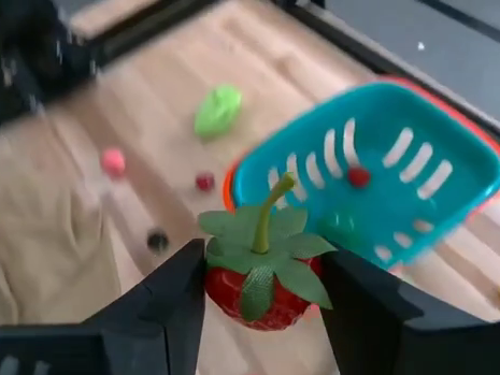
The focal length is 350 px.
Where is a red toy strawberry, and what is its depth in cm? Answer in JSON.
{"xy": [263, 285], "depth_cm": 8.6}
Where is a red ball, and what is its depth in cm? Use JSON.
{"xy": [359, 175], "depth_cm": 40.3}
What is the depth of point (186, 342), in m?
0.076
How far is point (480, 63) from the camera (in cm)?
153.8
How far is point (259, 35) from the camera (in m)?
0.566
